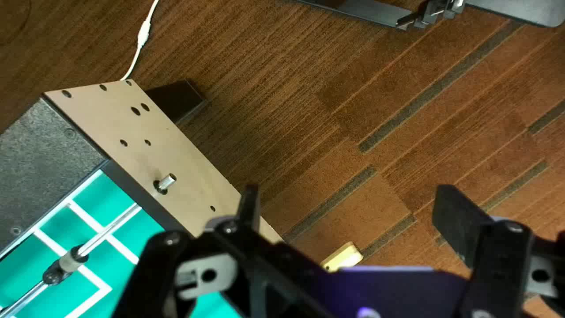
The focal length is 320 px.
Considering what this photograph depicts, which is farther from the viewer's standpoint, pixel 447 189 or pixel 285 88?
pixel 285 88

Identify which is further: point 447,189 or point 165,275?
point 447,189

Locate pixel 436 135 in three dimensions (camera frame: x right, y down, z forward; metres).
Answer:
(0.616, -0.098, 1.318)

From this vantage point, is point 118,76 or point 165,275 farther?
point 118,76

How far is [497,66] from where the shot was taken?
1.251 metres

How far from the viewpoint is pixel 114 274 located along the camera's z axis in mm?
628

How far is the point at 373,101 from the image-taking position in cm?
127.6

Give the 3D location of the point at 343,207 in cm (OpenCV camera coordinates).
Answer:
(25.2, 20.5, 139.8)

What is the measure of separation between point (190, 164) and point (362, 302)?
585 mm

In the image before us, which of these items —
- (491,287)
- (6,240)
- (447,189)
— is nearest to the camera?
(491,287)

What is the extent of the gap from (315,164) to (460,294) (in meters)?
1.265

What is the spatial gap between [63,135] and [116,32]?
0.917 m

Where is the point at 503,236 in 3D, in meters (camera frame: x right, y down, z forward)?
(0.072, 0.026, 0.107)

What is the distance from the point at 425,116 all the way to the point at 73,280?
124.6cm

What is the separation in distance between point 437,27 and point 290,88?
0.591 meters

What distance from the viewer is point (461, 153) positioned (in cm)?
134.2

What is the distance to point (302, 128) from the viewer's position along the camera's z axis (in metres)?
1.300

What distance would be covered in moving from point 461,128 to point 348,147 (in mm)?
463

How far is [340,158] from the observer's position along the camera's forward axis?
133.7 cm

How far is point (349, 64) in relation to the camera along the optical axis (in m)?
1.237

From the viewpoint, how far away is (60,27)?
1166 millimetres

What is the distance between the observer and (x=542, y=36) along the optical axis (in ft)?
4.018

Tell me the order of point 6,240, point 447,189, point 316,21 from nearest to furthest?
point 447,189
point 6,240
point 316,21
